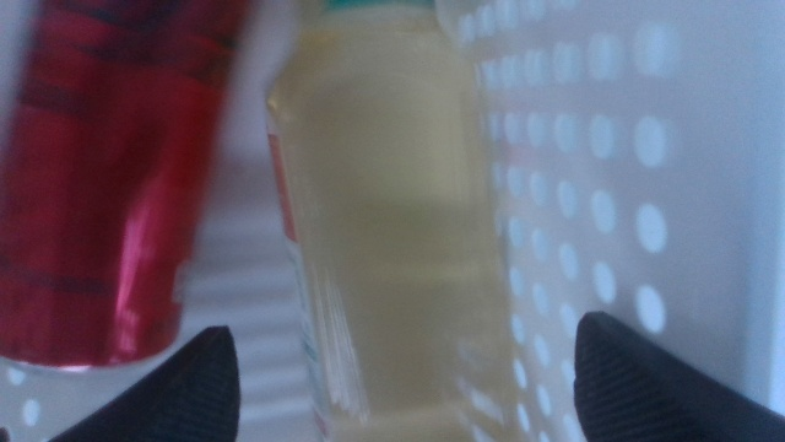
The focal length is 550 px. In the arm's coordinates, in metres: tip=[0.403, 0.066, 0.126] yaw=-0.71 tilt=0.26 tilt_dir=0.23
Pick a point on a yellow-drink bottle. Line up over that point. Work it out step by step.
Yellow-drink bottle: pixel (393, 209)
Spot straight below the gripper: (370, 277)
Error right in the picture: about 0.009 m
Error up in the picture: about 0.023 m
Picture right, in the arm's axes = (cos(yaw), sin(yaw)) = (cos(-0.71), sin(-0.71)) = (0.758, -0.652)
Picture up, in the arm's axes = (-sin(yaw), cos(yaw)) = (0.652, 0.758)
Move = error right * picture right + error up * picture up = 0.009 * (0.758, -0.652) + 0.023 * (0.652, 0.758) = (0.022, 0.012) m
Target = tip + move = (0.403, 0.066) + (0.022, 0.012) = (0.425, 0.078) m
Distance to move = sqrt(0.022^2 + 0.012^2) = 0.025 m
Lined up to begin with (within 0.02 m)? 0.025 >= 0.02, so no
